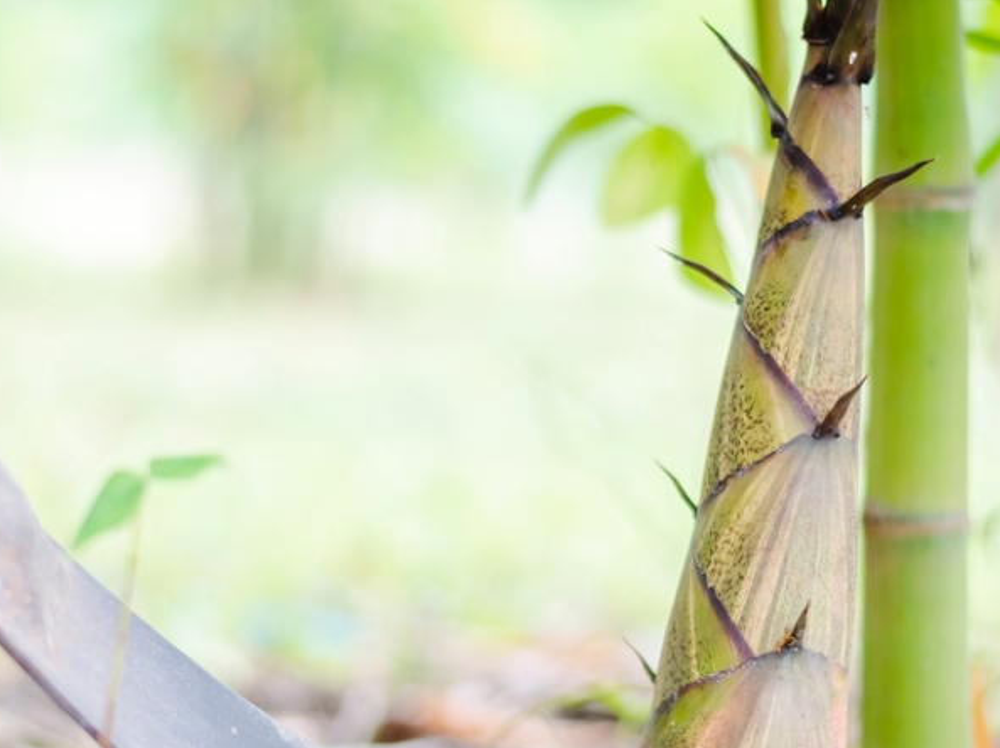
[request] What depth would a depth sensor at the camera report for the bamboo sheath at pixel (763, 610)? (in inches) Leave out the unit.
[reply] 21
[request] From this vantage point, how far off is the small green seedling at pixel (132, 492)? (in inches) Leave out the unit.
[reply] 22
